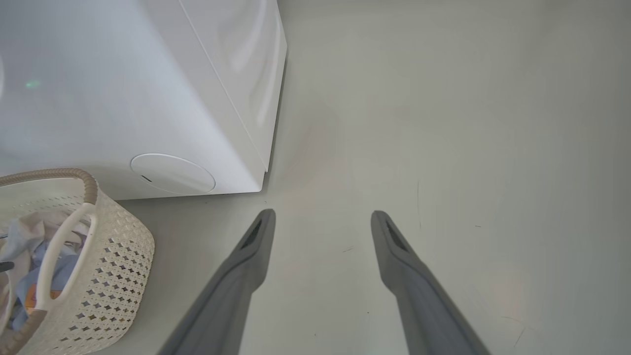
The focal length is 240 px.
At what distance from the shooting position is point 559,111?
36.5 cm

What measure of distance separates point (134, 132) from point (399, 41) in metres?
0.53

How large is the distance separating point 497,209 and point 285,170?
299 mm

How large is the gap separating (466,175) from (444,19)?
1.383ft

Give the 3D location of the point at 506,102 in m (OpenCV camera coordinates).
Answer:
(0.316, -0.120, 0.391)

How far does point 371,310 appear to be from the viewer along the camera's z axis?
271mm

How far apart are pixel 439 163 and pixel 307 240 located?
0.725 ft

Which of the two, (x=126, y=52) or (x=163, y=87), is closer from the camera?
(x=126, y=52)

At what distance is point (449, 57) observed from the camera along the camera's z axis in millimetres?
471

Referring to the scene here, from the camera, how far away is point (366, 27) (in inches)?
22.78

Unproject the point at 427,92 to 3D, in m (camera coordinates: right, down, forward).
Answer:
(0.201, -0.149, 0.432)

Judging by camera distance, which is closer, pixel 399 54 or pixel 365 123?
pixel 365 123

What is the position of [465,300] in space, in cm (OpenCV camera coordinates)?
(16.4, 13.7, 26.0)

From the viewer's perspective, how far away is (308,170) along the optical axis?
386mm

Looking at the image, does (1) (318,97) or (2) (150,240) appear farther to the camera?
(1) (318,97)

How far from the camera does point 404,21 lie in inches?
22.21

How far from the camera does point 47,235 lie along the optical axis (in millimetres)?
328

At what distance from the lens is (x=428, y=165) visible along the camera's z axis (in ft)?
1.16

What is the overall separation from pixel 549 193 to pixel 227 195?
0.45 meters

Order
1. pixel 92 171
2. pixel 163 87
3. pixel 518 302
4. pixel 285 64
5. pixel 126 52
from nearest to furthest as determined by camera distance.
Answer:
pixel 126 52 → pixel 163 87 → pixel 518 302 → pixel 92 171 → pixel 285 64

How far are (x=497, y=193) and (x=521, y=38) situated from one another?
0.38 metres

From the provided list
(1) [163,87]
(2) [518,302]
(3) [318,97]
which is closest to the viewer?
(1) [163,87]

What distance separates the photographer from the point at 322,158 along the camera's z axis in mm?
394
